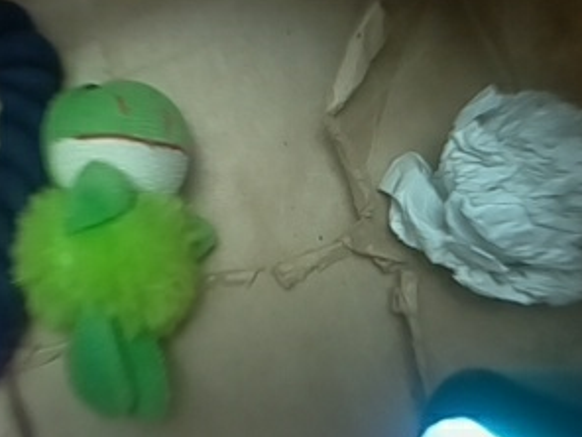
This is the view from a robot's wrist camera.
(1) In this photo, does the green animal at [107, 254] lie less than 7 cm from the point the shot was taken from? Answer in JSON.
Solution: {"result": false}
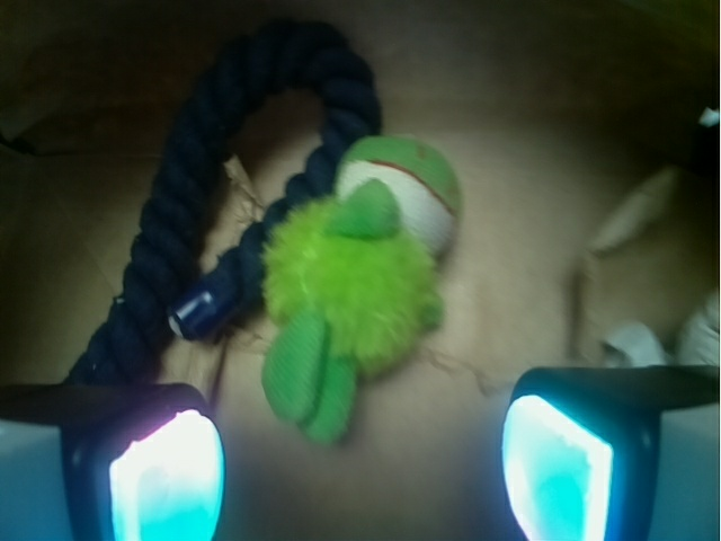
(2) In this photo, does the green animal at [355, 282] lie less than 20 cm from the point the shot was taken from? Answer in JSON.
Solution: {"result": true}
